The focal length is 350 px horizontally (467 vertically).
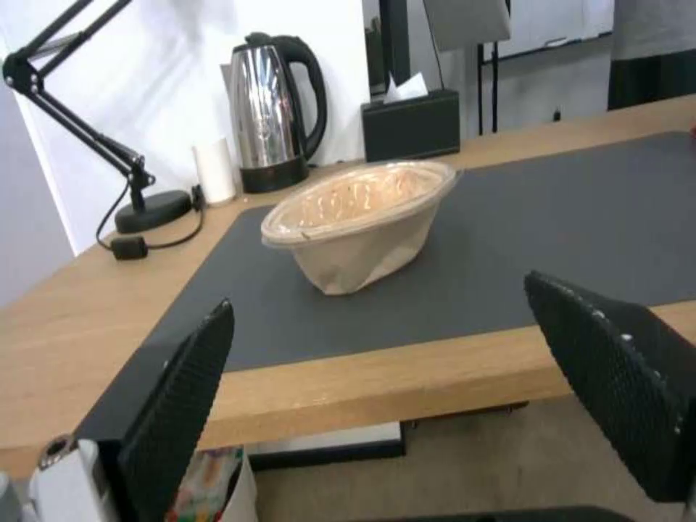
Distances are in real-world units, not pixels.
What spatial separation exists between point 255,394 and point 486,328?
0.183 m

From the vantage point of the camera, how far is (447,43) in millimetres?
2025

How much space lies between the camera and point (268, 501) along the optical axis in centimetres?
121.3

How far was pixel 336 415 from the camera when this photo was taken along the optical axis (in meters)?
0.249

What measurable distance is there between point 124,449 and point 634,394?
0.106 metres

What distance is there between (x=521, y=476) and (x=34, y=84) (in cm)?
144.2

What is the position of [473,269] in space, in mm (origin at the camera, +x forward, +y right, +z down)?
(351, 124, 4)

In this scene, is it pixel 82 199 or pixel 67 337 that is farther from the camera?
pixel 82 199

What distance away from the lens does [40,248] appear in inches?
35.07

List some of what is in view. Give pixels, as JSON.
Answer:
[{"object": "shallow beige oval bowl", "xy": [357, 216]}]

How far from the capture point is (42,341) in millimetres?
382

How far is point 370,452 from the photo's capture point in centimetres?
128.3

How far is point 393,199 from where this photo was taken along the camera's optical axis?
42.1 centimetres

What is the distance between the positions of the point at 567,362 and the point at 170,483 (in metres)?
0.107

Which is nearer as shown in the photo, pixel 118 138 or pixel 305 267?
pixel 305 267

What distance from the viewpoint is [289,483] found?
125.5 centimetres

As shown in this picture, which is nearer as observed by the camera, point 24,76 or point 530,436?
point 24,76

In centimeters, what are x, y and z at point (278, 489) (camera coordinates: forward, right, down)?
(124.1, -25.0, 59.5)
